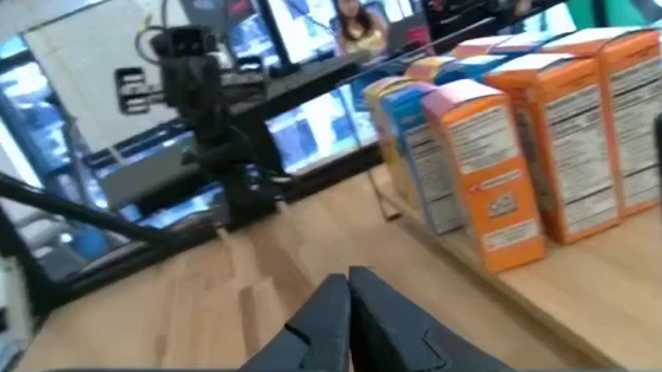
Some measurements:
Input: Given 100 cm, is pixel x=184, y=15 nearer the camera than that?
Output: No.
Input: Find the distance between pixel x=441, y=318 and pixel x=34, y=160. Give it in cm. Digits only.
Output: 383.6
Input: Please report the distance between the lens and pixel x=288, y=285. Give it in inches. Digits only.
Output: 20.3
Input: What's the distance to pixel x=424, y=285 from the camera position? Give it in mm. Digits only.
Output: 426
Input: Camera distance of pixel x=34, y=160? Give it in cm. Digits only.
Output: 335.4
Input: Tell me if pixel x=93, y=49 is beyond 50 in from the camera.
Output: Yes.
